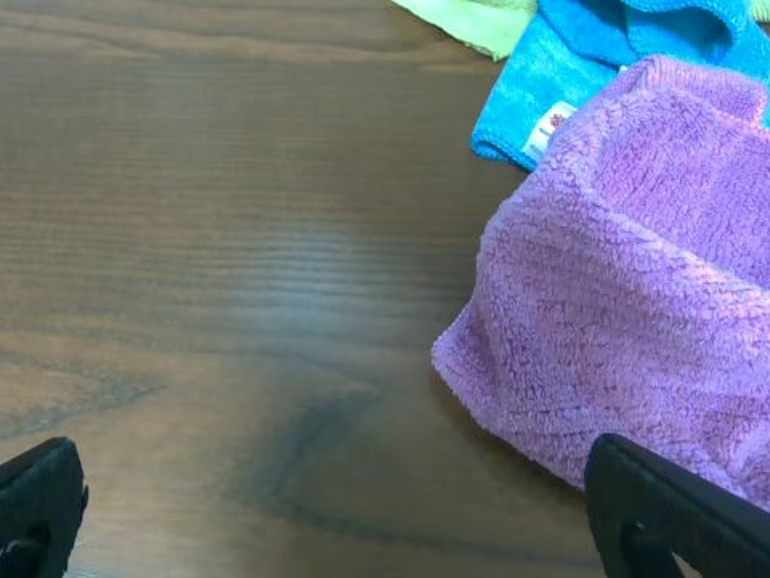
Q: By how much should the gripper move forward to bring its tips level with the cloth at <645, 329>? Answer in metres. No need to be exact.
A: 0.08
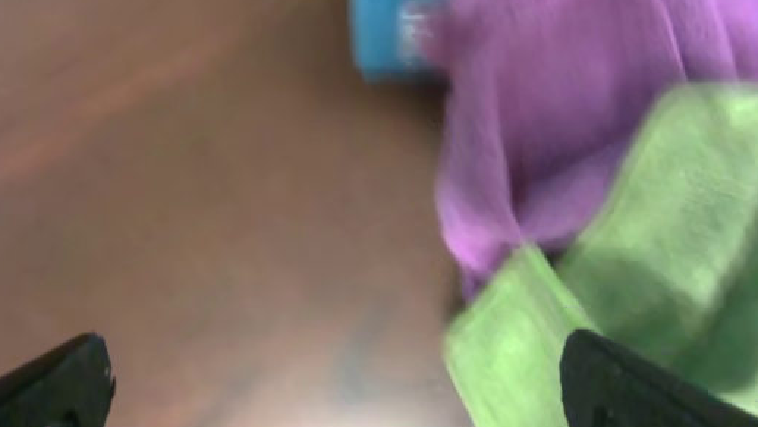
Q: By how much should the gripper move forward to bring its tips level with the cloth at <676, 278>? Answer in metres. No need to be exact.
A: 0.08
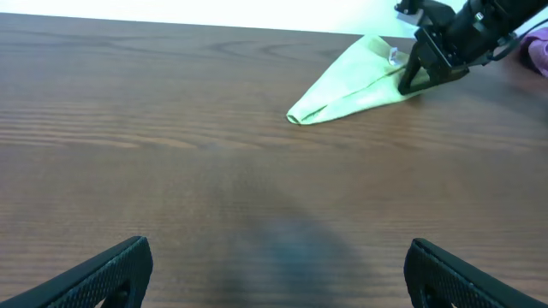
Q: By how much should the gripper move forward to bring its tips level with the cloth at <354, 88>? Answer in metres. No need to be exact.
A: 0.34
